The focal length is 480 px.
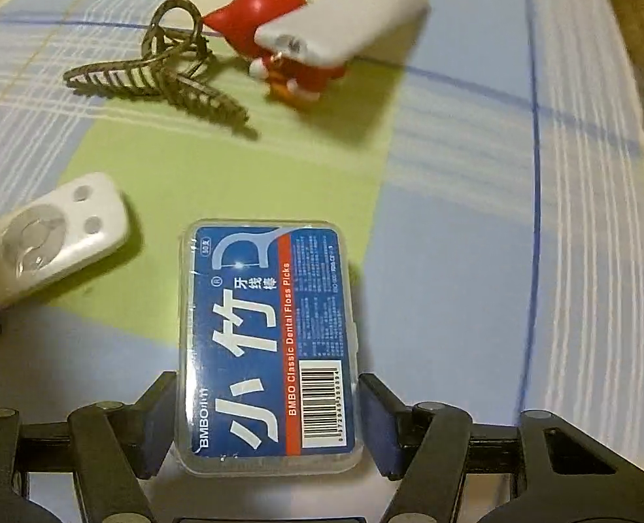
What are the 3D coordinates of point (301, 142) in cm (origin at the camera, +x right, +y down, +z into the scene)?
(-0.9, -5.6, 22.6)

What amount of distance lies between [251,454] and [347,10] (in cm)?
19.5

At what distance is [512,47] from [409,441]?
0.865 ft

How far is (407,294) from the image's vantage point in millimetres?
197

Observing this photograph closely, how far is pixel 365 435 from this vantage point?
0.124m

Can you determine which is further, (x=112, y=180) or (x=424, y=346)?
(x=112, y=180)

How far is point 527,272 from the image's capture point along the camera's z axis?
204 mm

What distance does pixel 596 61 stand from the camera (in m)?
0.275

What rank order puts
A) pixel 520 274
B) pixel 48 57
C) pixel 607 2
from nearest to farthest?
pixel 520 274 → pixel 48 57 → pixel 607 2

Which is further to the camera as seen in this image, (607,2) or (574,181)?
(607,2)

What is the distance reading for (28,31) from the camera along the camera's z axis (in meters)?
0.260

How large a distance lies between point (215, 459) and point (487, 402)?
11.0 cm

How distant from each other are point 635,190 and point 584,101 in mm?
64

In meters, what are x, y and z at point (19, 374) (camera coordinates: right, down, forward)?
(-0.122, 0.047, 0.169)

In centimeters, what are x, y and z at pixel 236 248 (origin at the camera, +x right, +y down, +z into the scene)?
(-2.5, -0.4, 14.4)

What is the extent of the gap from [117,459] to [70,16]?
0.307 m

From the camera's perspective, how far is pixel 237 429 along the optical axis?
0.399 feet

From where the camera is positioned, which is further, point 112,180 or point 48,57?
point 48,57

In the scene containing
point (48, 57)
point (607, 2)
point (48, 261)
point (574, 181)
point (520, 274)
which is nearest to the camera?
point (48, 261)

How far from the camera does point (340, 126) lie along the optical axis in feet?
0.762

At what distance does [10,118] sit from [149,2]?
117 millimetres

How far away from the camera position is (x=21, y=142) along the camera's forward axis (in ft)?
0.721

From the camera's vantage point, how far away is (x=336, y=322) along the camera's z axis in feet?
0.454
